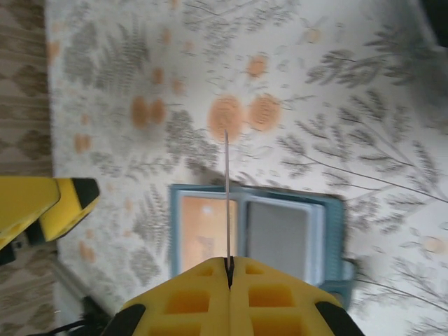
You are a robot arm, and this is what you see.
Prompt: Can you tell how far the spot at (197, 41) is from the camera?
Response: Approx. 0.263 m

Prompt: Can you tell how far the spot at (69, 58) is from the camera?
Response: Approx. 0.485 m

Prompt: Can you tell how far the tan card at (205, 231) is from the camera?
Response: Approx. 0.244 m

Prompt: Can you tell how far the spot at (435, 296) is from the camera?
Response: Approx. 0.152 m

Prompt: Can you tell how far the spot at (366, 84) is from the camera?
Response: Approx. 0.167 m

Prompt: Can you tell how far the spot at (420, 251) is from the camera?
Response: Approx. 0.155 m

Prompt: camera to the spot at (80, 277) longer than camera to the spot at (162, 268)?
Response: Yes

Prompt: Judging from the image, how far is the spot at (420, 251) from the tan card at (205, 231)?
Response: Approx. 0.157 m

